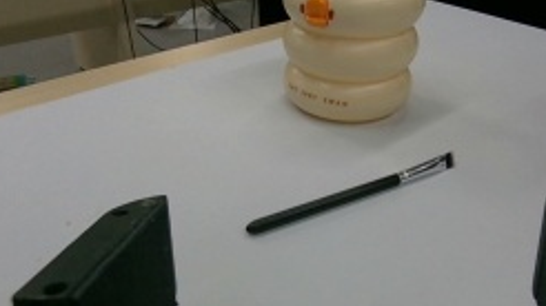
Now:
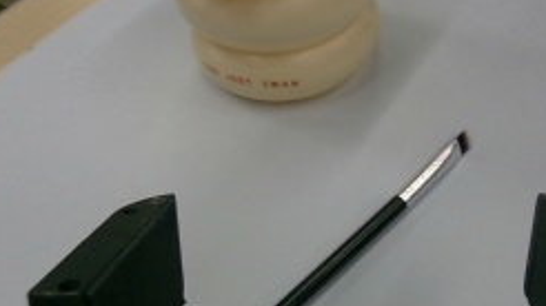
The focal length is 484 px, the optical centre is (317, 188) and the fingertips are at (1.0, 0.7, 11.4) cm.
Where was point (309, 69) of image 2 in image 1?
[356, 99]
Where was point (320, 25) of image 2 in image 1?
[370, 68]
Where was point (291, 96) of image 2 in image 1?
[341, 116]
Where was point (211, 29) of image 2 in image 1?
[300, 58]
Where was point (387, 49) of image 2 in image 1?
[412, 111]
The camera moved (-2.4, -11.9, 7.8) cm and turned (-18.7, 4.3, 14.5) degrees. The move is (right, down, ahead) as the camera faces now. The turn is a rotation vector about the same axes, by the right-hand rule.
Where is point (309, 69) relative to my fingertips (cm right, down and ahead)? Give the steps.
In image 1: (356, 99)
Lens distortion: small
With the camera's turn undone = (356, 99) rotated by (18.7, -4.3, -14.5) degrees = (274, -83)
Shift in y = -83 - 69 = -152 px
Pixels from centre = -83 - 188 = -271 px
Depth = (focal length · move down - pixels from centre · move ahead) / shift = (484 · (-11.9) - (-271) · 7.8) / (-152) = (-5759.6 - (-2113.8)) / (-152) = -3645.8 / (-152) = 24.0 cm
Right of the camera = (x - centre x) · depth / focal length = (309 - 317) · 24.0 / 484 = -0.4 cm
Down from the camera = (y - centre y) · depth / focal length = (69 - 188) · 24.0 / 484 = -5.9 cm
From the fingertips = (right, down, depth) - fingertips = (-0.4, -5.9, 24.0) - (1.0, 0.7, 11.4) = (-1.4, -6.6, 12.6) cm
Would the fingertips close on that exact spot? no
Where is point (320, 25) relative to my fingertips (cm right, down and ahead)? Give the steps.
In image 1: (370, 68)
Lens distortion: small
With the camera's turn undone = (370, 68) rotated by (18.7, -4.3, -14.5) degrees = (280, -126)
Shift in y = -126 - 25 = -151 px
Pixels from centre = -126 - 188 = -314 px
Depth = (focal length · move down - pixels from centre · move ahead) / shift = (484 · (-11.9) - (-314) · 7.8) / (-151) = (-5759.6 - (-2449.2)) / (-151) = -3310.4 / (-151) = 21.9 cm
Right of the camera = (x - centre x) · depth / focal length = (320 - 317) · 21.9 / 484 = 0.1 cm
Down from the camera = (y - centre y) · depth / focal length = (25 - 188) · 21.9 / 484 = -7.4 cm
From the fingertips = (right, down, depth) - fingertips = (0.1, -7.4, 21.9) - (1.0, 0.7, 11.4) = (-0.9, -8.1, 10.5) cm
Would the fingertips close on that exact spot? no
